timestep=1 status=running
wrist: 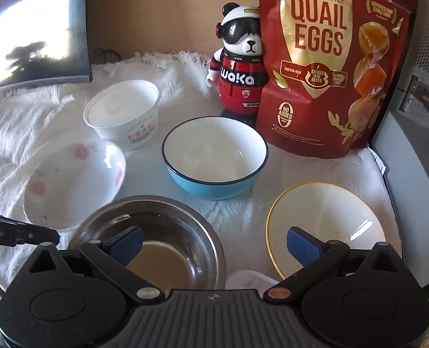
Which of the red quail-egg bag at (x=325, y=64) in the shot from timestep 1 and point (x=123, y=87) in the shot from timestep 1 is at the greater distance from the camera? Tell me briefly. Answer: Point (x=123, y=87) in the shot from timestep 1 is more distant.
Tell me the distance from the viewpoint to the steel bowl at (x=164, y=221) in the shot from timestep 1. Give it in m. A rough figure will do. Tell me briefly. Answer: It's 0.25 metres away.
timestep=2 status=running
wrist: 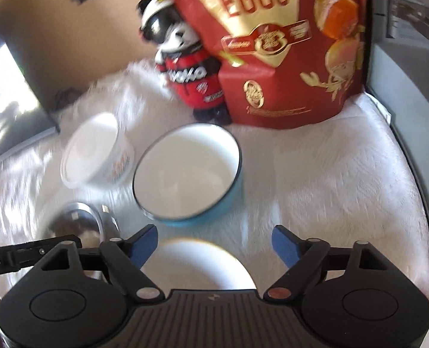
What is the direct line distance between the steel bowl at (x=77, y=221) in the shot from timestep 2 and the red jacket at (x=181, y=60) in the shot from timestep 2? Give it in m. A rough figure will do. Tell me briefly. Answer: Around 0.30 metres.
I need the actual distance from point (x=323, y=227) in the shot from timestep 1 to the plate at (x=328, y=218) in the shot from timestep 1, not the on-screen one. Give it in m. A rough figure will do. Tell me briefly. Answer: About 0.01 metres, straight-line.
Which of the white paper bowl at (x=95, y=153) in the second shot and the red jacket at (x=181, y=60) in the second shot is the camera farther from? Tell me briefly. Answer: The white paper bowl, it's more distant.
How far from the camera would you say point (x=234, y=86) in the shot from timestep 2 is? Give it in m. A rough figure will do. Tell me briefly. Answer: That's 0.30 metres.
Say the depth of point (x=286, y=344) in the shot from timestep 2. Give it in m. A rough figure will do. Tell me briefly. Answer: Depth: 0.04 metres.
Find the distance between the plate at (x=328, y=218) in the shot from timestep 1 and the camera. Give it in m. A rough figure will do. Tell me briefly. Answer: The camera is 0.25 metres from the plate at (x=328, y=218) in the shot from timestep 1.
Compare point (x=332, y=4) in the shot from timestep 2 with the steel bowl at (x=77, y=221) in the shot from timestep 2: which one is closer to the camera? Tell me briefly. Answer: Point (x=332, y=4) in the shot from timestep 2 is the nearer one.
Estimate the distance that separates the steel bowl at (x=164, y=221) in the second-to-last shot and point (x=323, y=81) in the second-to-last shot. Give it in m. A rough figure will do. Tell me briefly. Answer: About 0.29 metres.
